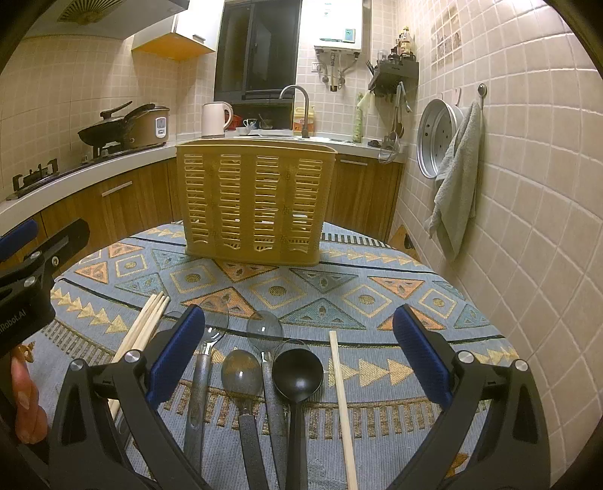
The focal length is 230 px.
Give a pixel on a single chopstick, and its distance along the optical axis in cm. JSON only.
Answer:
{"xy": [341, 392], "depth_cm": 15.2}

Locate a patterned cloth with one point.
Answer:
(396, 301)

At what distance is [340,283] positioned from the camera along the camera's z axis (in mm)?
279

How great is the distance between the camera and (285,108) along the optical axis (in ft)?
5.230

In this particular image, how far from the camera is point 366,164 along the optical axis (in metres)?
1.133

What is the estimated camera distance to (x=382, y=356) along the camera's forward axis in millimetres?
187

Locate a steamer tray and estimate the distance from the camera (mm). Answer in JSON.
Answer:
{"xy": [437, 137], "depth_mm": 647}

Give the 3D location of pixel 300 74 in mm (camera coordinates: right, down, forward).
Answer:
(-1, -1297, 1409)

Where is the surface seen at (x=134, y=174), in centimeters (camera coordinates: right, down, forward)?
(-59.5, -25.5, 64.3)

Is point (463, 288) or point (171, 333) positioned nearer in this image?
point (171, 333)

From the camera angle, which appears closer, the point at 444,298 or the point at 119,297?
the point at 119,297

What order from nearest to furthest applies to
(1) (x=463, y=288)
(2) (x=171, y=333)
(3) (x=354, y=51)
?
(2) (x=171, y=333) < (1) (x=463, y=288) < (3) (x=354, y=51)

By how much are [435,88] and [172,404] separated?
107.5 centimetres

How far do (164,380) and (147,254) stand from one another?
280 mm

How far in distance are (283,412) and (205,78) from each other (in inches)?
79.87

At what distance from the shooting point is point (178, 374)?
0.234 ft

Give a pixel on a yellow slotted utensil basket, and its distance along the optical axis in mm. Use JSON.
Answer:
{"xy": [254, 205], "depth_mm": 258}

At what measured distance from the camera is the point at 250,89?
1554mm

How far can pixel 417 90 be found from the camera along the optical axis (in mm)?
821

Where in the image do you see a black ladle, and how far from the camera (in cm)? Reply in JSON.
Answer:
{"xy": [297, 375], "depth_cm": 15.3}

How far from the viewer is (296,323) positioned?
216mm

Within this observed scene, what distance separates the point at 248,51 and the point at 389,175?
1.537 metres

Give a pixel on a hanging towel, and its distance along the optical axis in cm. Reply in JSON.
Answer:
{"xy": [457, 176], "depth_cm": 43.7}
